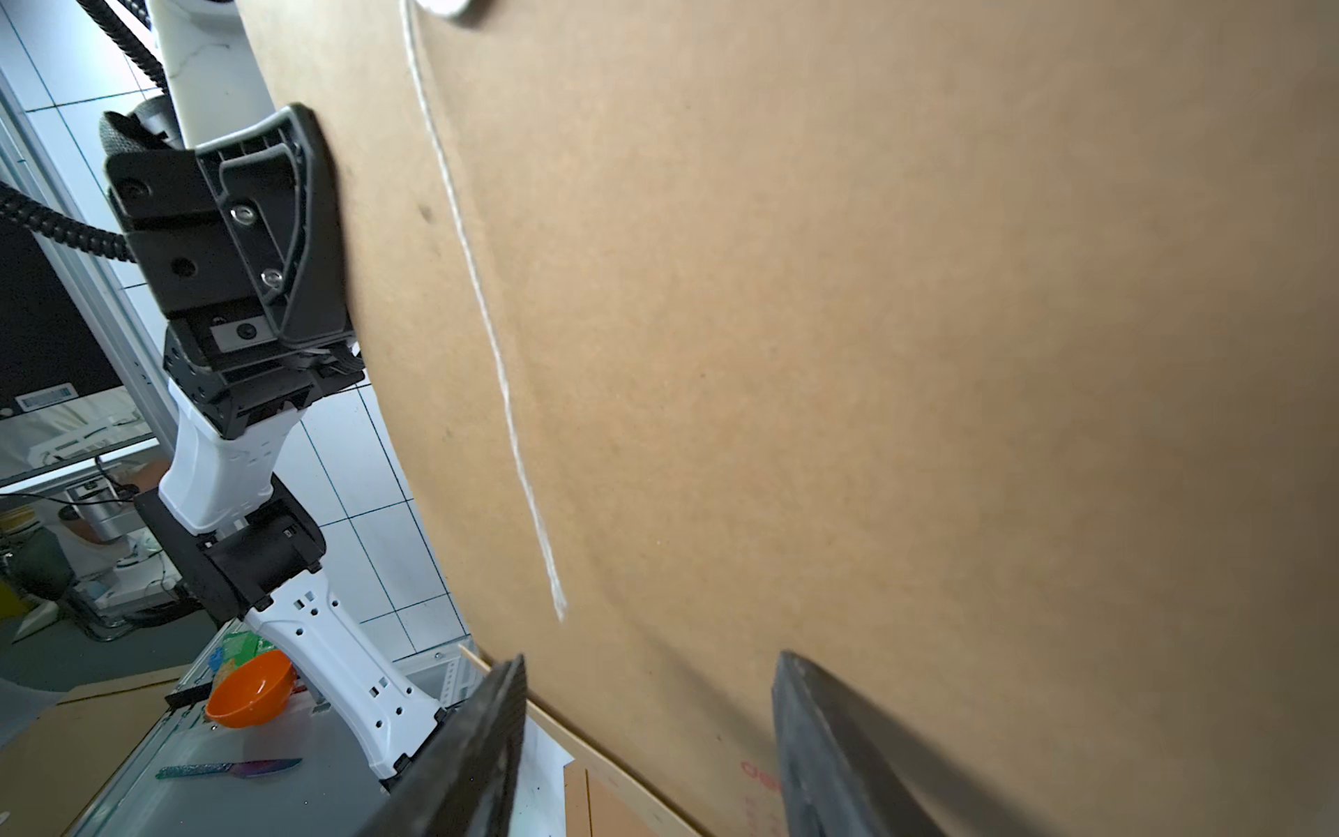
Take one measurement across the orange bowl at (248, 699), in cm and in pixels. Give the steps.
Actual size ≈ 9.9 cm
Edges: (235, 669), (269, 720)
Size in the image = √((269 - 235)² + (720 - 669)²) = 61 px
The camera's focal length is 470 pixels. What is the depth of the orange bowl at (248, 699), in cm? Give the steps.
Distance = focal length · actual size / size in the image = 470 · 9.9 / 61 = 76.3 cm
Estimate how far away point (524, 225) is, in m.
0.092
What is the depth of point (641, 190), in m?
0.071
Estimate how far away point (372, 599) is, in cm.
74.3
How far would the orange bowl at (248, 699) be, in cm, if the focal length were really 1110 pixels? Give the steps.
Distance = focal length · actual size / size in the image = 1110 · 9.9 / 61 = 180.1 cm
